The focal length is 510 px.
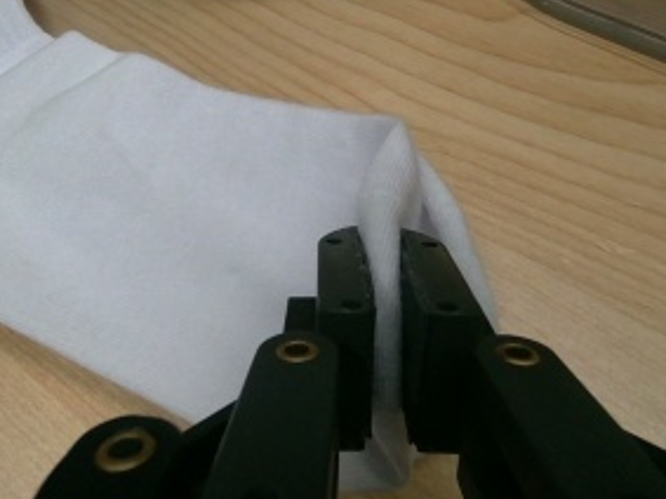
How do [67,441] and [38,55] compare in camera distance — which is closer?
[67,441]

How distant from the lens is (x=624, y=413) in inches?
4.31

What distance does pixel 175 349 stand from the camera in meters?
0.102

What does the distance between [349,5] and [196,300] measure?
0.388 ft

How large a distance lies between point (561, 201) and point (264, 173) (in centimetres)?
7.8

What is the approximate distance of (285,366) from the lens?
0.066 m

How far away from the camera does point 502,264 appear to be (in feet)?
0.416

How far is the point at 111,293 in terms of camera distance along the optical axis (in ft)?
0.362

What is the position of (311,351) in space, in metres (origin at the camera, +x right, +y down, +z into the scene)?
(-0.003, 0.014, 0.068)

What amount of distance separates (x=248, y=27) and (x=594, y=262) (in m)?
0.129

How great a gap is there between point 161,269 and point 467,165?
0.277ft

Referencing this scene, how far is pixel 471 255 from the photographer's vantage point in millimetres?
118

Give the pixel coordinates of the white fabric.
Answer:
(387, 278)

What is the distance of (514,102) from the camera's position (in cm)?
15.0

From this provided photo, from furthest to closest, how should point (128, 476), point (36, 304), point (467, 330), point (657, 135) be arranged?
point (657, 135), point (36, 304), point (467, 330), point (128, 476)

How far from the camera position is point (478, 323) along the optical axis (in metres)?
0.072

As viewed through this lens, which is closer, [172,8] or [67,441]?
[67,441]

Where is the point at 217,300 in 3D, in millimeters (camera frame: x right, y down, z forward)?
(-24, 11, 108)
